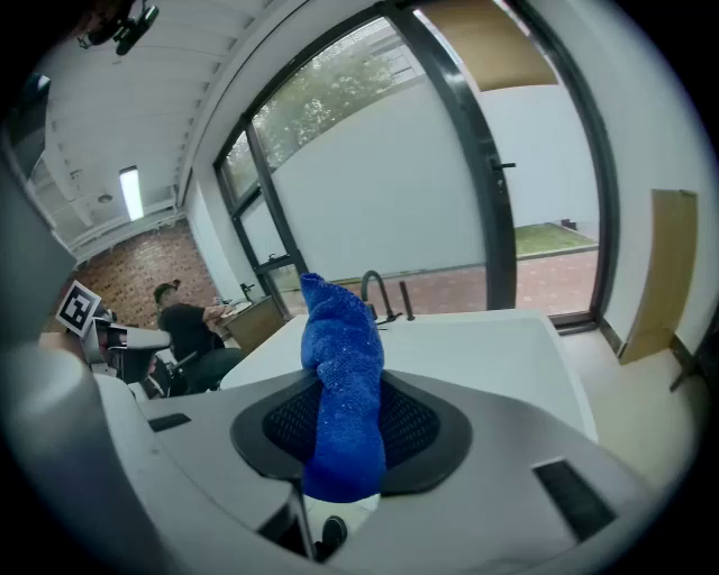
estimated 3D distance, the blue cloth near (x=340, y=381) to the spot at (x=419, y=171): 1180 mm
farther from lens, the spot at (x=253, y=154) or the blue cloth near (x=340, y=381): The spot at (x=253, y=154)
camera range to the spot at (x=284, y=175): 1296 mm
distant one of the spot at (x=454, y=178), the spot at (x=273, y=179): The spot at (x=273, y=179)
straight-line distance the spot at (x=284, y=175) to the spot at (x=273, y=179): 167 mm
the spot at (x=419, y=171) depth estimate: 885 mm
